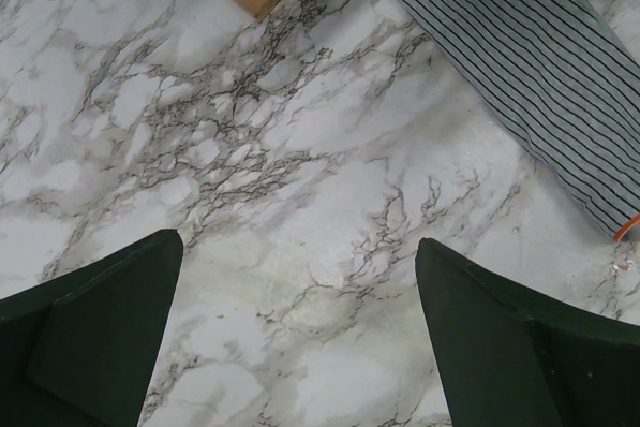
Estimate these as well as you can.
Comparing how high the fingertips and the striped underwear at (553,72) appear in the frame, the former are lower.
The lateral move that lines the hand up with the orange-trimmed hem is 19.5 centimetres right.
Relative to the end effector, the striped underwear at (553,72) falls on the right.
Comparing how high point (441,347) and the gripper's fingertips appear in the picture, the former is lower.
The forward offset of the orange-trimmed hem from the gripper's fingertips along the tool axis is 6.1 centimetres.
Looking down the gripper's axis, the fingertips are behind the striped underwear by 17.2 centimetres.
